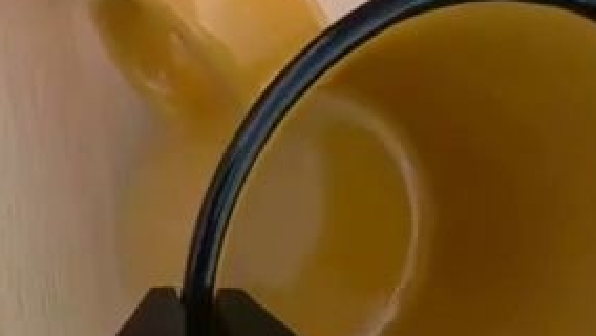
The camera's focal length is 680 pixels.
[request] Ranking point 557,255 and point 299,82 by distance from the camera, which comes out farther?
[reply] point 557,255
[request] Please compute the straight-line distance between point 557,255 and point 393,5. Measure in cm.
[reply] 7.2
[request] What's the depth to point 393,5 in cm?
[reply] 10.5
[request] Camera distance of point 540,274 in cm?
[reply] 15.3
